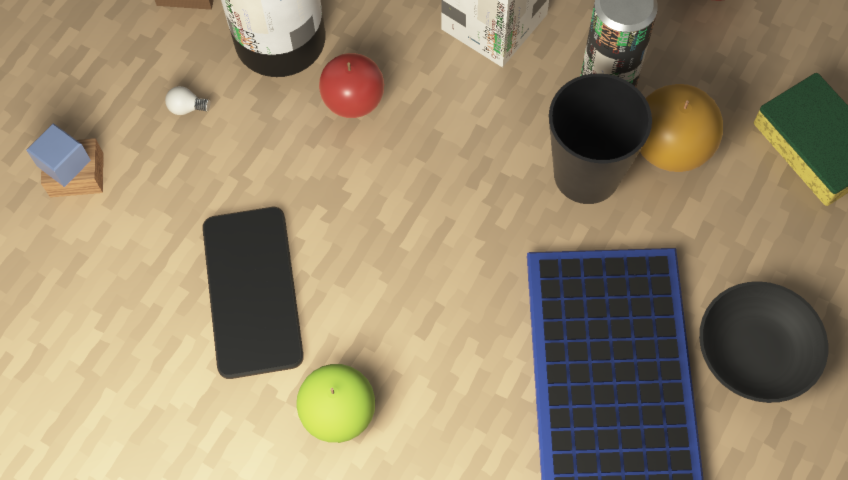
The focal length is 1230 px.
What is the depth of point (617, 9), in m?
1.028
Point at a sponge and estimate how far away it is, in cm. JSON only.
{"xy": [810, 135], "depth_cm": 109.4}
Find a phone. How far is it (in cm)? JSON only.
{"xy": [252, 293], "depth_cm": 106.5}
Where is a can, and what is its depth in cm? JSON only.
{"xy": [619, 38], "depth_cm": 103.4}
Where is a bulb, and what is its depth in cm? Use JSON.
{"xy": [184, 101], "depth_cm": 112.7}
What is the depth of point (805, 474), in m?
1.003
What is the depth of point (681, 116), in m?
1.057
